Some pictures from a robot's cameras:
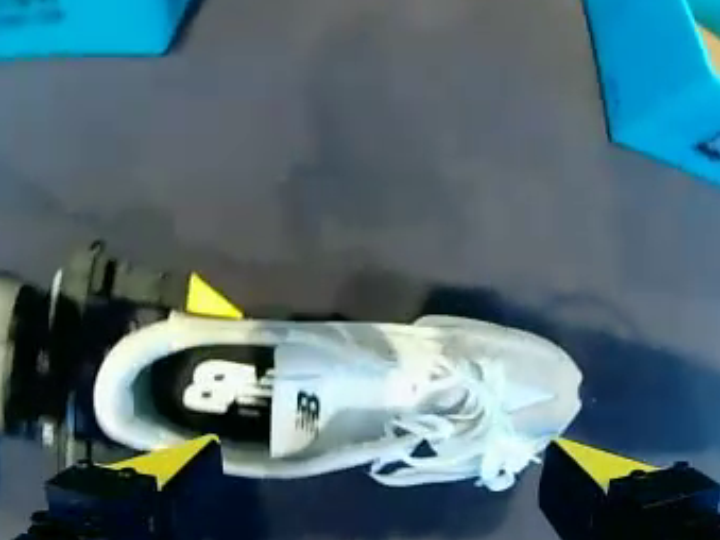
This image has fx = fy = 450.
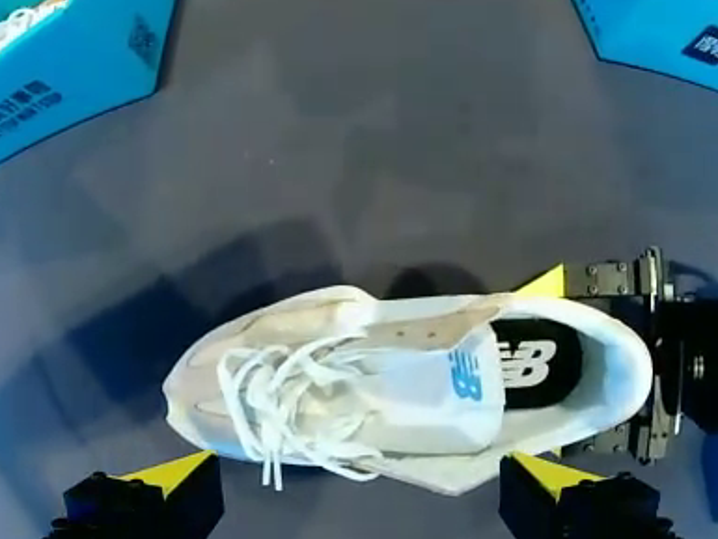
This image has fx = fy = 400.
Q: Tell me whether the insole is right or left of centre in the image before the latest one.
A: left
